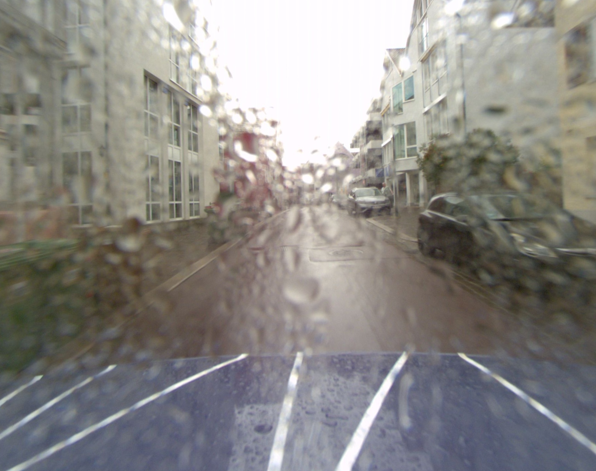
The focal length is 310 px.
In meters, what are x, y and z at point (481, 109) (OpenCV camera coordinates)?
(10.00, -6.84, 16.22)

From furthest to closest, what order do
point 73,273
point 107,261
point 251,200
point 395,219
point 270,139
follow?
point 270,139, point 251,200, point 395,219, point 107,261, point 73,273

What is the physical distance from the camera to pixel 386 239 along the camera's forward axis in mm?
10031

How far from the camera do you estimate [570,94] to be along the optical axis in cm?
769

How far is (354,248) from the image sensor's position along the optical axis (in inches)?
338

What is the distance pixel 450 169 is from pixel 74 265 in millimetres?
14768

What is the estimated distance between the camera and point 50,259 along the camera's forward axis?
3.29 m

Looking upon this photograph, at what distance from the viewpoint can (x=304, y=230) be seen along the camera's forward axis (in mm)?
13144

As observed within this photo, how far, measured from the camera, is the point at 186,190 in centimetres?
1470

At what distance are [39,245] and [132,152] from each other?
6.17 m

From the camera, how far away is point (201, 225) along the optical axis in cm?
1596

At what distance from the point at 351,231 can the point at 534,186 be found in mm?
5960

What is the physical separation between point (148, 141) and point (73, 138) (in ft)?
7.92

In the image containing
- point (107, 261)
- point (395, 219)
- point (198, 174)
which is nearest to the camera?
point (107, 261)

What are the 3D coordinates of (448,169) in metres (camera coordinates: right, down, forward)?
(7.11, -3.15, 14.42)

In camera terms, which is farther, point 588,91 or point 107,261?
point 588,91

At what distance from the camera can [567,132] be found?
7916 millimetres

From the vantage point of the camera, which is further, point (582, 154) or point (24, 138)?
point (582, 154)

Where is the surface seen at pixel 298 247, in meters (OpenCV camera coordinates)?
(0.00, 0.31, 9.63)

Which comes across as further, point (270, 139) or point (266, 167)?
point (270, 139)

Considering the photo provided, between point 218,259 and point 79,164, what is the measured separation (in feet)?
23.1

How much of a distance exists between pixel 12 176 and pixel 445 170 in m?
15.2

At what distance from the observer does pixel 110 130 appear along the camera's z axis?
10331 mm
